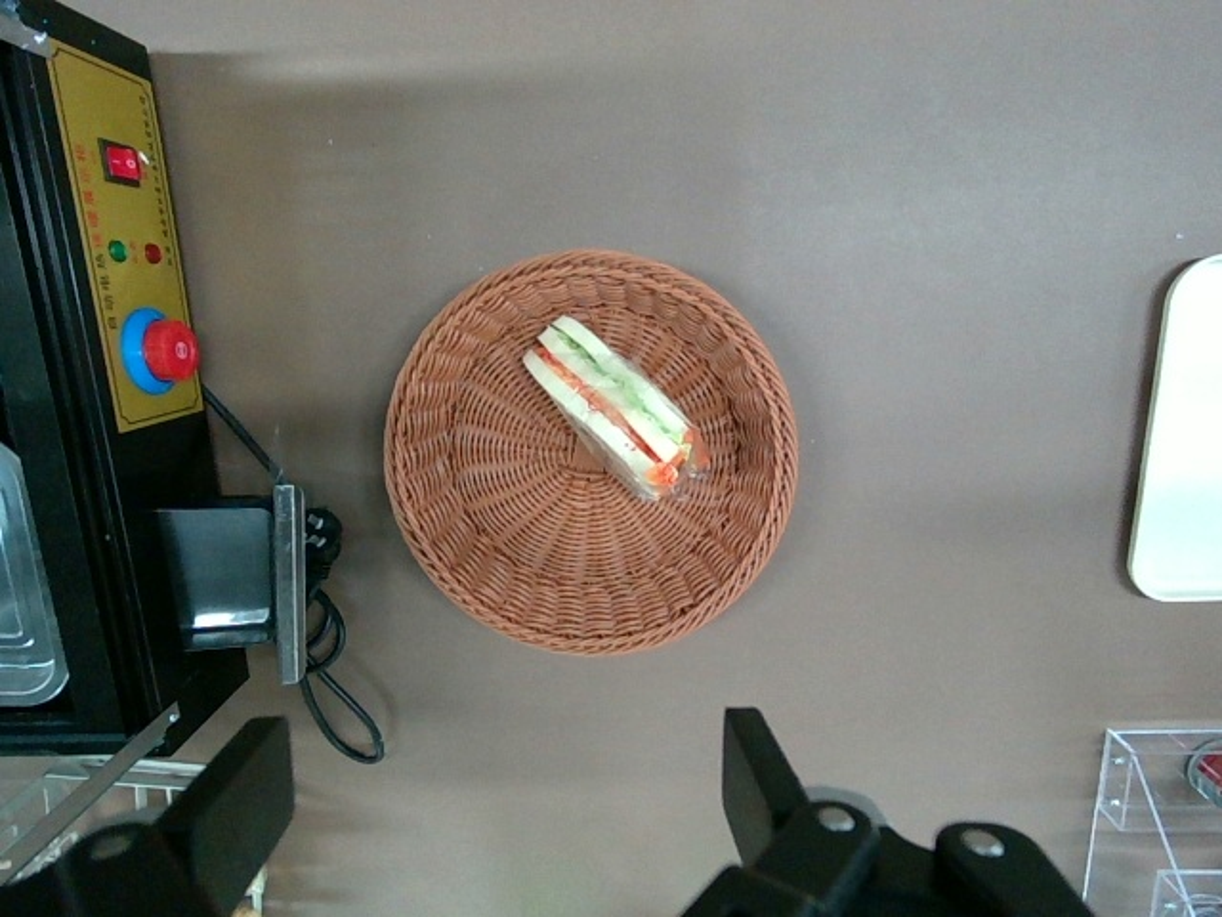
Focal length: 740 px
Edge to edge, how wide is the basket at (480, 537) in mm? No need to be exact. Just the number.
292
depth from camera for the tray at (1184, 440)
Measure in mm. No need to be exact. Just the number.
565
